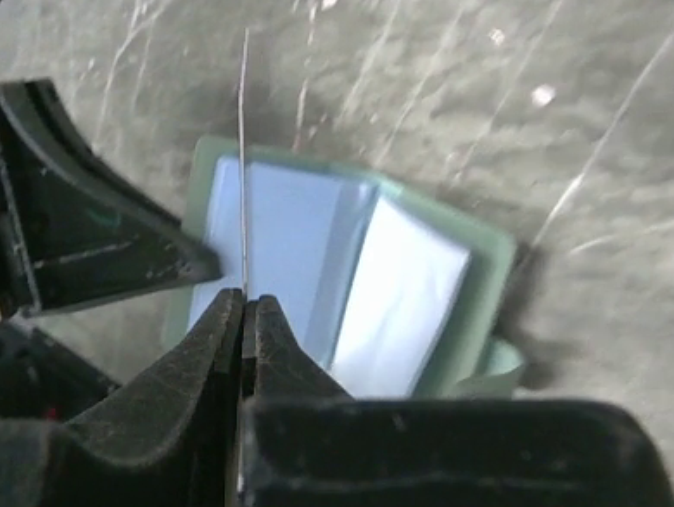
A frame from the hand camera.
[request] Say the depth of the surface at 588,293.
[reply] 10.0 inches
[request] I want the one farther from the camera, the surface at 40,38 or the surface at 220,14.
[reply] the surface at 40,38
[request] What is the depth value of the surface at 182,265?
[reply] 11.8 inches
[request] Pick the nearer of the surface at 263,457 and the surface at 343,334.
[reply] the surface at 263,457
